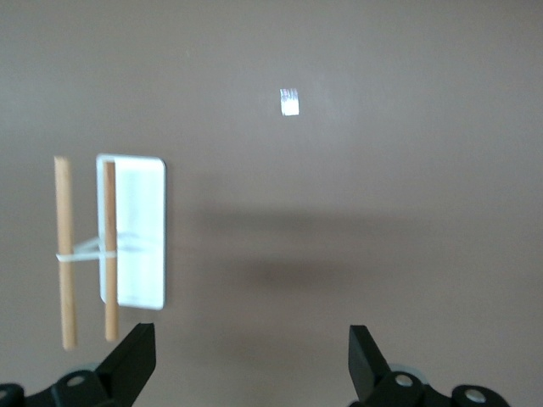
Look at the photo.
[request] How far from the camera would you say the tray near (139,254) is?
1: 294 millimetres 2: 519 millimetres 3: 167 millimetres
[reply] 2
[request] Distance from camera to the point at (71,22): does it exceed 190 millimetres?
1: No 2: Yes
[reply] 2
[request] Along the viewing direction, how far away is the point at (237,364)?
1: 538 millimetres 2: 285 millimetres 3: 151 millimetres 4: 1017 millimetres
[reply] 1
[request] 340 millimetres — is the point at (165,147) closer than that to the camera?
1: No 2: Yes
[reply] 1
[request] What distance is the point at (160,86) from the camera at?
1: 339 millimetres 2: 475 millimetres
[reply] 2
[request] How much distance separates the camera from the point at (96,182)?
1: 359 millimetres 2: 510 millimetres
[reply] 2
